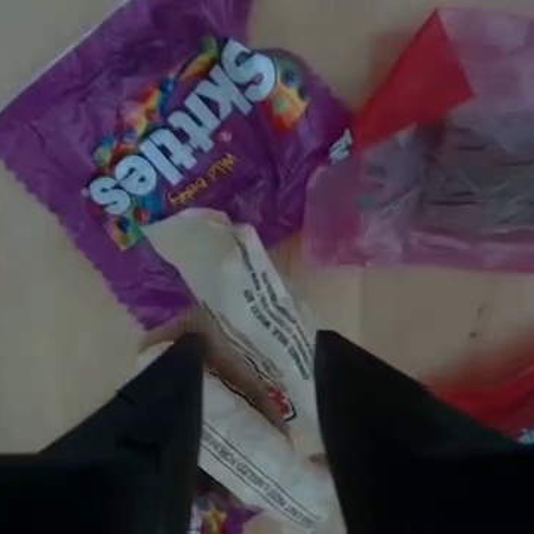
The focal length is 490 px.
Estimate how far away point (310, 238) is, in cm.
13.4
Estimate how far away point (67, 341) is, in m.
0.14
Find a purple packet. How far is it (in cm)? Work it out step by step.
Position in the image: (172, 120)
Edges: (69, 236), (285, 52)
Apparent size = sqrt((285 - 69)^2 + (236 - 52)^2) = 284 px
Real size: about 7.3 cm
Depth = focal length * real size / apparent size = 490 * 7.3 / 284 = 12.6 cm
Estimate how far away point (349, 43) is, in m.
0.12
